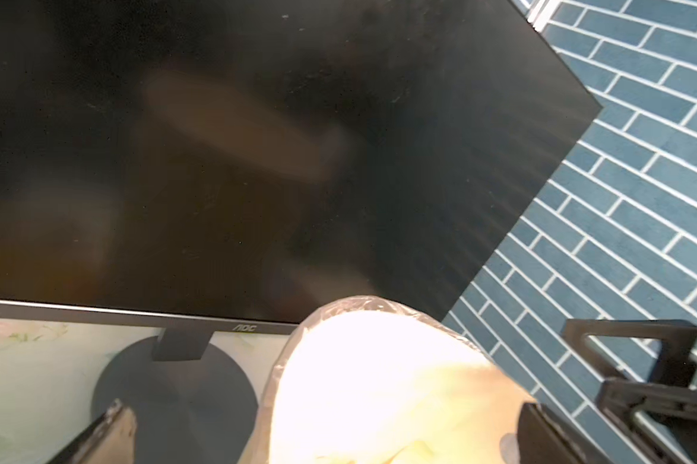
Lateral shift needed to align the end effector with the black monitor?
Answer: Estimate: 10.2cm to the left.
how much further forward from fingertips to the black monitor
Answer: Approx. 18.1cm.
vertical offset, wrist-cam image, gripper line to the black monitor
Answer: Move 3.2cm up.
